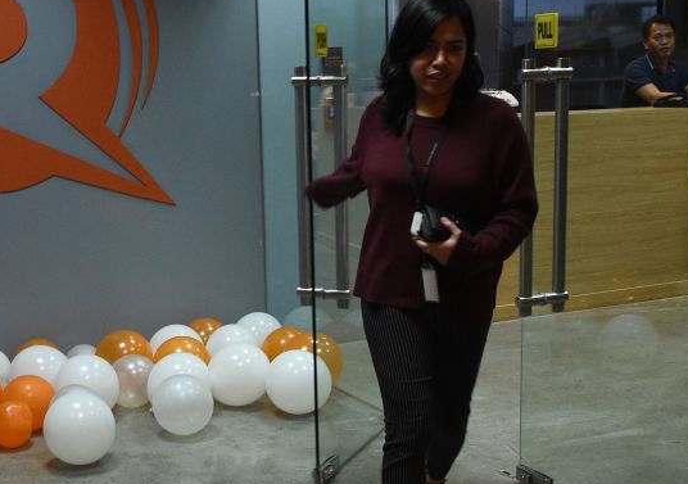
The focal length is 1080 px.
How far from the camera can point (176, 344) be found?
457cm

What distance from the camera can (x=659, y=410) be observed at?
10.6ft

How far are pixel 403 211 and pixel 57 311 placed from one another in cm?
265

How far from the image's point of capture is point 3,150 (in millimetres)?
4821

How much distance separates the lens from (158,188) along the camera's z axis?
5.20m

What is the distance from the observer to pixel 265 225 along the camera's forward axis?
550 cm

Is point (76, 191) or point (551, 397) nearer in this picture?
point (551, 397)

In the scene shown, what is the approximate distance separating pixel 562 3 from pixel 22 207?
8.52ft

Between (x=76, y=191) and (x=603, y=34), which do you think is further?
(x=76, y=191)

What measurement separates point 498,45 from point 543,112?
4496 millimetres

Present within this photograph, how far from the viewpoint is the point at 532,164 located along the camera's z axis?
2.86 metres

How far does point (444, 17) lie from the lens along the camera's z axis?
109 inches

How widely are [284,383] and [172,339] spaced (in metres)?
0.62

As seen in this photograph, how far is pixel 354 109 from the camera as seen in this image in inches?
151

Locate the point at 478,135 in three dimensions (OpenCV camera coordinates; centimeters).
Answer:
(35, -28, 284)

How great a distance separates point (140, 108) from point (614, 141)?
2579mm

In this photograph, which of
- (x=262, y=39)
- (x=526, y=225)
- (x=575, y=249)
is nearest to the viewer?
(x=526, y=225)

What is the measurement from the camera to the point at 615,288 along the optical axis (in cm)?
335

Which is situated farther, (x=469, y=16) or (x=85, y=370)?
(x=85, y=370)

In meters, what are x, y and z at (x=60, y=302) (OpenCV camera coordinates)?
(-1.31, 0.28, 5.00)

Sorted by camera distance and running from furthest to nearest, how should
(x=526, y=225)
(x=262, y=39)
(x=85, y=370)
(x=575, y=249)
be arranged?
(x=262, y=39) → (x=85, y=370) → (x=575, y=249) → (x=526, y=225)

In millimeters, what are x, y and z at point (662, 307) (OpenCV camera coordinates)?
(950, 196, 3216)

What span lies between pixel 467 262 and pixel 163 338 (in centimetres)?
241
